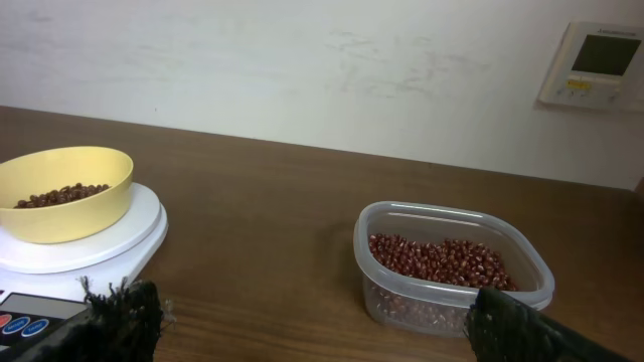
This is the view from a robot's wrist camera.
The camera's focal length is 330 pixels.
how far is the scale located at x=127, y=236 off the gripper centerline, left or right?
Answer:
Close to 18.2 cm to the left.
How far to the side of the end effector does the bowl located at x=69, y=217 lie?
Answer:
Best guess: 20.9 cm to the left.
After a 40 cm push forward along its pointing axis, is the end effector still shy of the scale located at x=127, y=236? Reply YES or NO.
Answer:
NO.
Robot, how far forward along the gripper's pointing direction is the bowl located at x=69, y=217 from your fingertips?
Answer:
Something like 15.9 cm.
